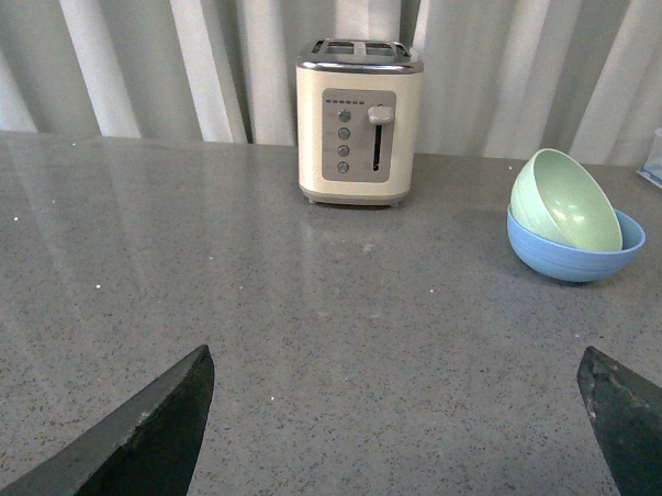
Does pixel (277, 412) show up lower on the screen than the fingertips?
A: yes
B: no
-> A
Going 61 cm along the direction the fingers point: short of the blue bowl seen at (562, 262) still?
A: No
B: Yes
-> A
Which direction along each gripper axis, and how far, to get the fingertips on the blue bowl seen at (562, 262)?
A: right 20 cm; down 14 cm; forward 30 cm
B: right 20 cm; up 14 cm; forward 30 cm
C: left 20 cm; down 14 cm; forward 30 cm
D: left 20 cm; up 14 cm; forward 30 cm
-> A
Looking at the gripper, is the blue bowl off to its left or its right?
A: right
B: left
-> A
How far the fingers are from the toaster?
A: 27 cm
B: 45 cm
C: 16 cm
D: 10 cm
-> B
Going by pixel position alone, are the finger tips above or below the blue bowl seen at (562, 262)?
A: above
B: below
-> B
